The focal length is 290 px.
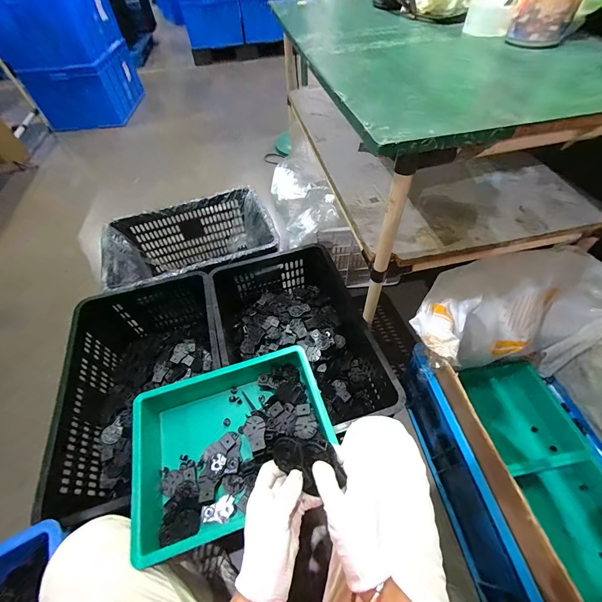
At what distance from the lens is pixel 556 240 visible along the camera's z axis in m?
0.624

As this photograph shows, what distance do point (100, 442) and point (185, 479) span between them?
0.317 m

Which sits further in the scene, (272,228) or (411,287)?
(411,287)

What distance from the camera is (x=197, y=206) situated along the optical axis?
3.495 ft

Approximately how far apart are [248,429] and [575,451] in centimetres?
81.5

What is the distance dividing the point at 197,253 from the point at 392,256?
2.878 ft

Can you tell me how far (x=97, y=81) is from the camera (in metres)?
1.604

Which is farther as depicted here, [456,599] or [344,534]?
[456,599]

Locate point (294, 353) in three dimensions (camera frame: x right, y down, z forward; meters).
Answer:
(-0.014, 0.111, 0.622)

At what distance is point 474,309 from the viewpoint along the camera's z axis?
2.365ft

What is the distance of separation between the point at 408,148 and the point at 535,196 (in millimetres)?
480

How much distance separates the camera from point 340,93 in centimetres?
47.5

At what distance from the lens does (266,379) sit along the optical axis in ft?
2.025

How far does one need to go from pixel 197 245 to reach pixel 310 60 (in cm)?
78.9

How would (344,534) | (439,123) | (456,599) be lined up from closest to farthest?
(344,534) → (439,123) → (456,599)

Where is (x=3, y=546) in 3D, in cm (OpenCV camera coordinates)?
(-47.2, 38.9, 46.6)

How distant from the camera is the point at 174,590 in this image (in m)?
0.422

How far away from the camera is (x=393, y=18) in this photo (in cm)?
72.6

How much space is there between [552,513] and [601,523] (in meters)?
0.112

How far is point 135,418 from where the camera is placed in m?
0.549

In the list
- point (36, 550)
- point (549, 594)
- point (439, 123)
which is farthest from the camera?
point (36, 550)

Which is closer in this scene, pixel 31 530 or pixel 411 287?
pixel 31 530

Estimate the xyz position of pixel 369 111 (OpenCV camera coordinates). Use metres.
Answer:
(0.101, -0.278, 0.431)
